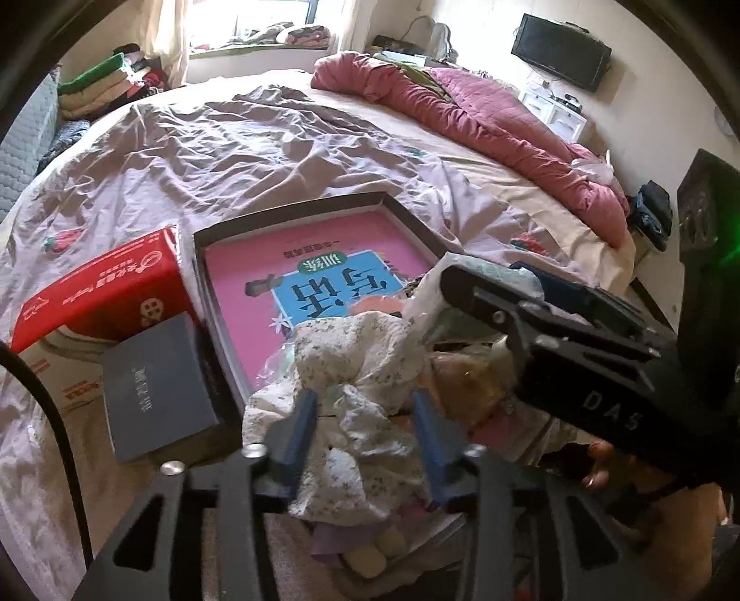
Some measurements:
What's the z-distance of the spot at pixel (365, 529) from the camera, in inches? 4.5 inches
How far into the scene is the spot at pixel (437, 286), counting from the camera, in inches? 5.2 inches
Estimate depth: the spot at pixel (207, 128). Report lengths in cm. 45.4 centimetres
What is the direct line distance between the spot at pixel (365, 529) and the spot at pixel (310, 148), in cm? 48.8 centimetres
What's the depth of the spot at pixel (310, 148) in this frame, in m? 0.395 metres
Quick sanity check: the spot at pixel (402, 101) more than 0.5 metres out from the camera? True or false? true
